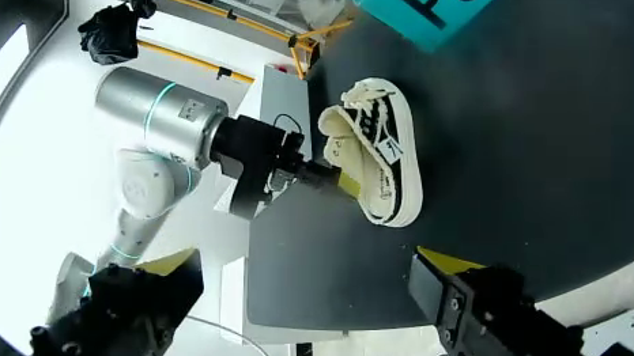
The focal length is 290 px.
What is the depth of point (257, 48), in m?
2.374
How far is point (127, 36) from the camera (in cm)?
126.8
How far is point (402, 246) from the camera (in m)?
0.372
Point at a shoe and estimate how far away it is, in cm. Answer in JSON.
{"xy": [384, 154], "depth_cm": 37.2}
